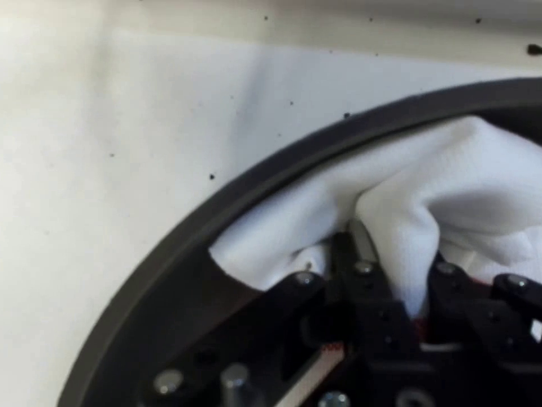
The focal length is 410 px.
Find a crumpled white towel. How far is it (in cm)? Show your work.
Position in the image: (481, 174)
Endpoints: (381, 142), (421, 314)
Apparent span = sqrt((421 - 381)^2 + (314 - 142)^2) = 177 px
Real span ≈ 5.6 cm
Distance = focal length * real span / apparent span = 410 * 5.6 / 177 = 13.0 cm
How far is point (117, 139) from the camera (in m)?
0.165
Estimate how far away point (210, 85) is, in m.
0.162
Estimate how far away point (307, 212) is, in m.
0.149
